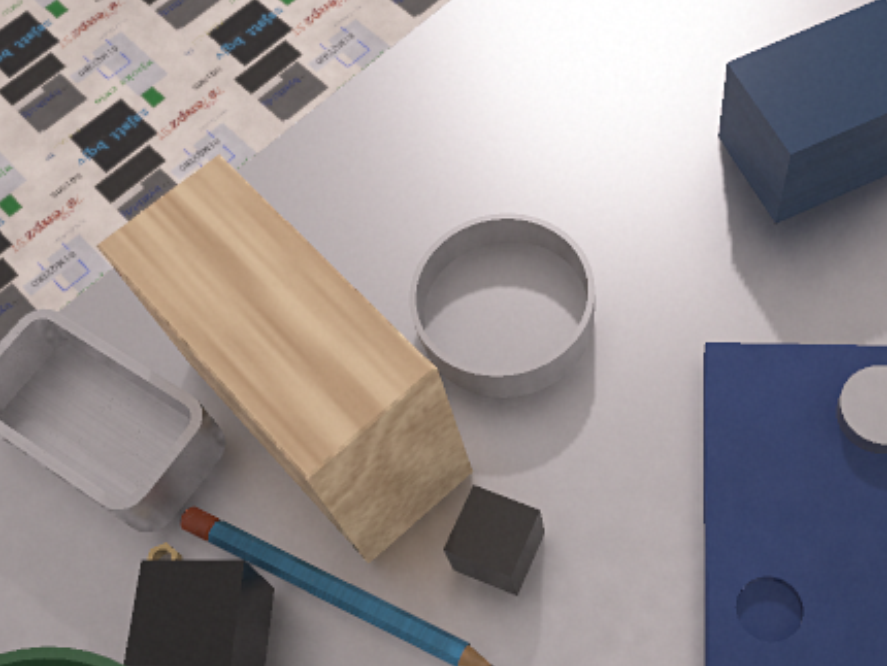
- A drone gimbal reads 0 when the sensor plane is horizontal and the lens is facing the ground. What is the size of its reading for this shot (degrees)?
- roughly 29 degrees
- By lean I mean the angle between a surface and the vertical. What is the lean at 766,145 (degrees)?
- roughly 0 degrees
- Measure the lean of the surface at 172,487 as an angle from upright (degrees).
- roughly 0 degrees
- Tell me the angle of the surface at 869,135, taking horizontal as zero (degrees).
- roughly 90 degrees
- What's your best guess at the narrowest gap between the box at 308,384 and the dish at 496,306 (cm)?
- roughly 1.6 cm
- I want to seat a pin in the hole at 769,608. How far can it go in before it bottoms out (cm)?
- roughly 0.4 cm
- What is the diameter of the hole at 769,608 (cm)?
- roughly 2.0 cm
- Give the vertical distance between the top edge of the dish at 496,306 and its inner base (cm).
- roughly 1.4 cm
